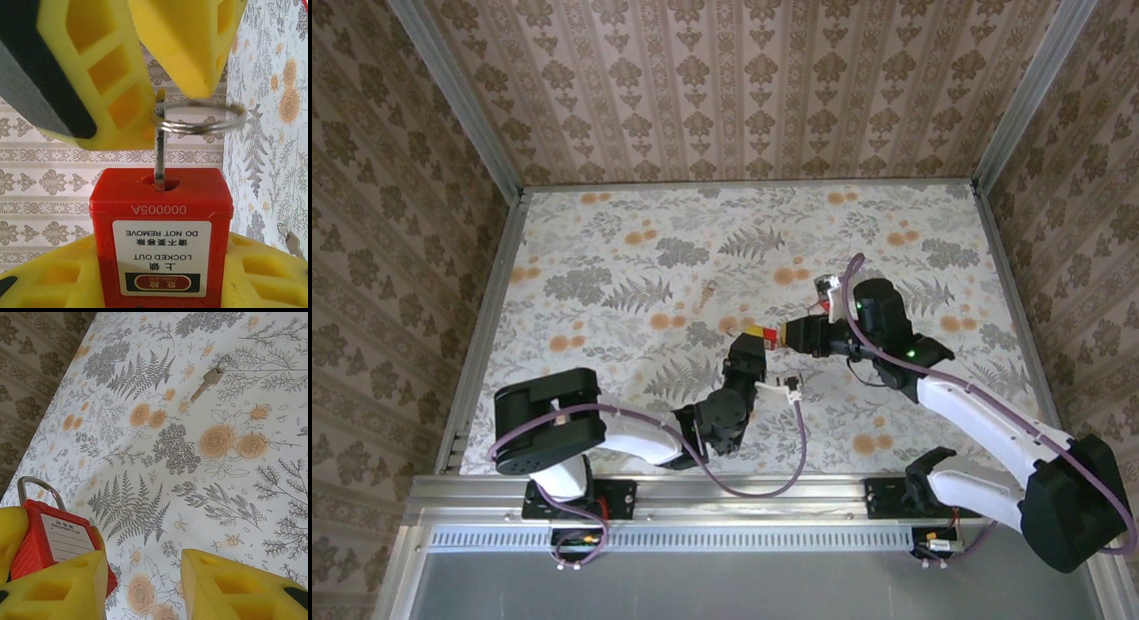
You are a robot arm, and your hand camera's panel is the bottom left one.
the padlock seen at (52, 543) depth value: 9.9 cm
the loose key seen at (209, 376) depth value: 32.7 cm
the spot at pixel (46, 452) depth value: 55.3 cm
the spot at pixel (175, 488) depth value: 30.4 cm
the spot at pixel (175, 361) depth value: 38.4 cm
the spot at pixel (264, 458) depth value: 25.1 cm
